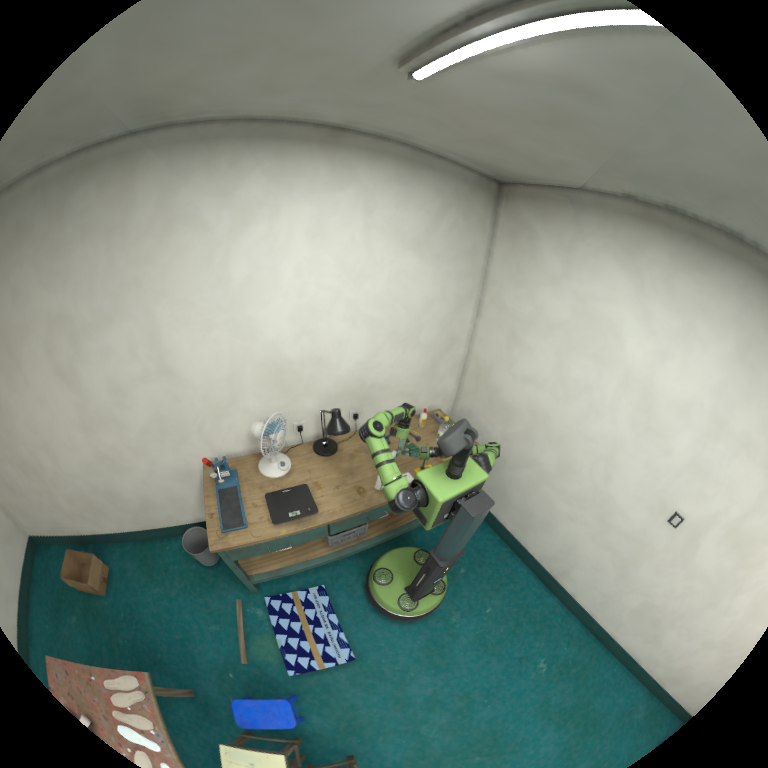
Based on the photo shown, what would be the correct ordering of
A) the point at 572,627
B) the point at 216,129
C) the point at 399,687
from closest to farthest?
1. the point at 216,129
2. the point at 399,687
3. the point at 572,627

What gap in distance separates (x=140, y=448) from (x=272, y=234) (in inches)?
57.94

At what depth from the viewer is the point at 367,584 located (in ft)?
5.01

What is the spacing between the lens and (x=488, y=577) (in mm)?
1705

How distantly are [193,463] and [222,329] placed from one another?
3.055ft

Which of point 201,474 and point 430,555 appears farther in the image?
point 201,474

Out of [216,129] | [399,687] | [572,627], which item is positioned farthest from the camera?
[572,627]

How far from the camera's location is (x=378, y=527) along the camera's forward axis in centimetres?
187.1

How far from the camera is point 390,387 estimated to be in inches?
76.87

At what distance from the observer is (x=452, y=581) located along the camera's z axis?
1686 millimetres

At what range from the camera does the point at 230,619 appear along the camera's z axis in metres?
1.17

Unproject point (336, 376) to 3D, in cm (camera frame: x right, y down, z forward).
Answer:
(-29.4, -4.6, 168.0)

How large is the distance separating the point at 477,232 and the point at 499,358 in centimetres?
93.0

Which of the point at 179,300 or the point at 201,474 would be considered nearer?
the point at 179,300

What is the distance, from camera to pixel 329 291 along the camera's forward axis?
1.39m

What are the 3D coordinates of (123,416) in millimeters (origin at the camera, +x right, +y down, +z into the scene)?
(-1482, 185, 1049)

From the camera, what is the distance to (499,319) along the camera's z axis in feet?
6.01

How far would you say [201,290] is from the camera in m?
1.04

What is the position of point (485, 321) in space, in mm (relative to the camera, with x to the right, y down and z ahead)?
(773, -476, 1952)

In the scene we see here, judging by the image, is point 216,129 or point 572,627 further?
point 572,627

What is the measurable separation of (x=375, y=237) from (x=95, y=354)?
164.8cm

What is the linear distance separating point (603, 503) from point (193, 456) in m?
2.63

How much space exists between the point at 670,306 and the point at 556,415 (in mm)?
1001
